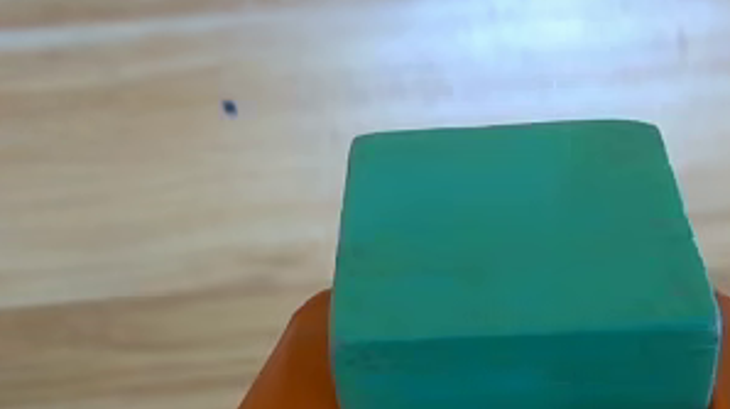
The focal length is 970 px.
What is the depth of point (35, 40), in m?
0.229
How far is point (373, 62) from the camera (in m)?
0.240
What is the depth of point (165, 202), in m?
0.255
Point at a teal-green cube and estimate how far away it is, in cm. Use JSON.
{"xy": [527, 336], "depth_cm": 10.3}
